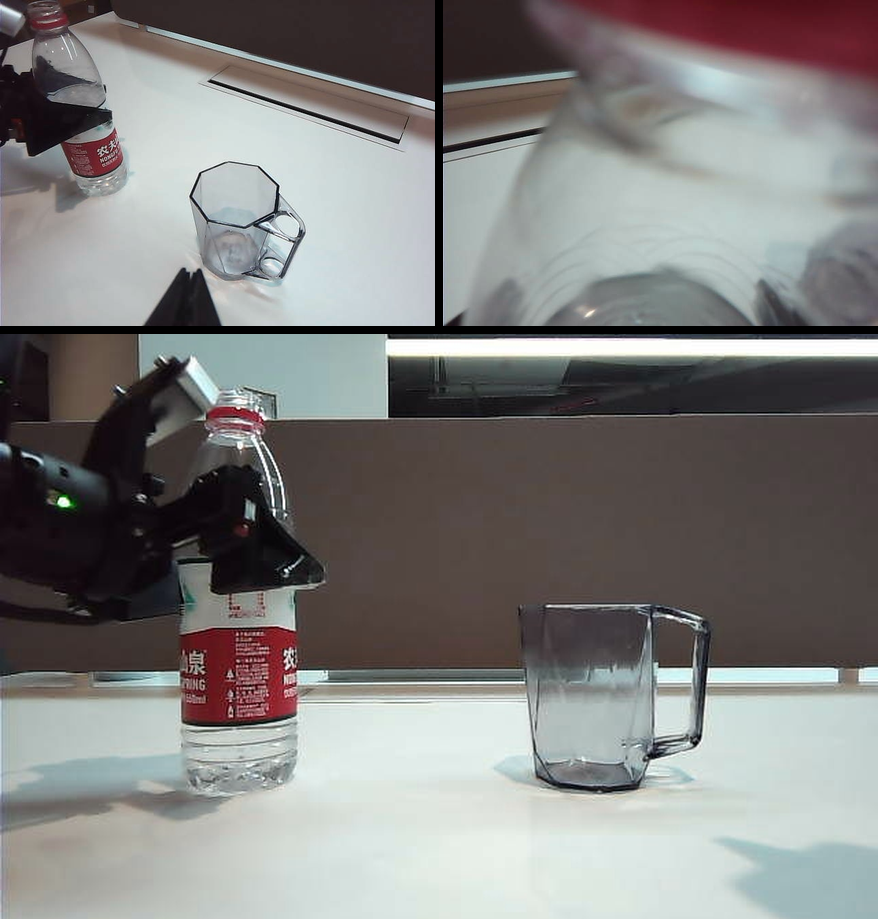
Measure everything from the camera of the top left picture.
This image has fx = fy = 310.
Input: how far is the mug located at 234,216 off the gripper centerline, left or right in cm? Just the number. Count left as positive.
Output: -1.9
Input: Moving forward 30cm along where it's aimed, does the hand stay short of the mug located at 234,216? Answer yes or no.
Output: no
